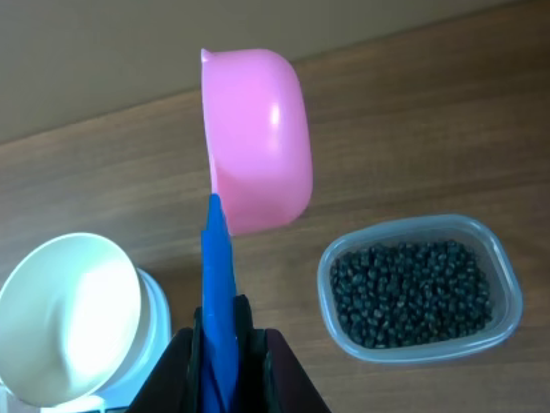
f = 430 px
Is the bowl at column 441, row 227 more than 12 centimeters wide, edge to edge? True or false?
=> true
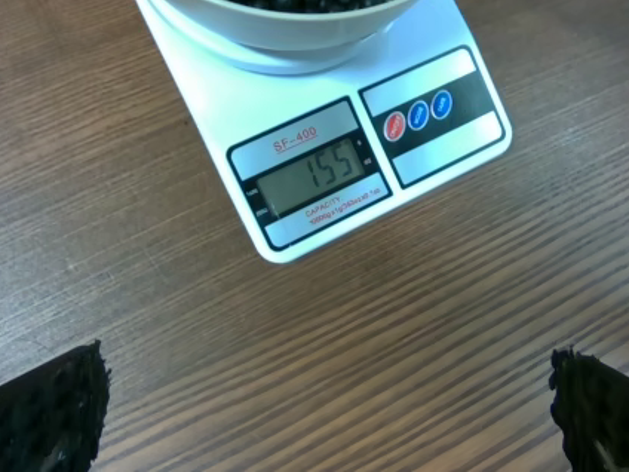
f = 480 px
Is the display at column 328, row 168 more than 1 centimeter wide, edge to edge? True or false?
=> true
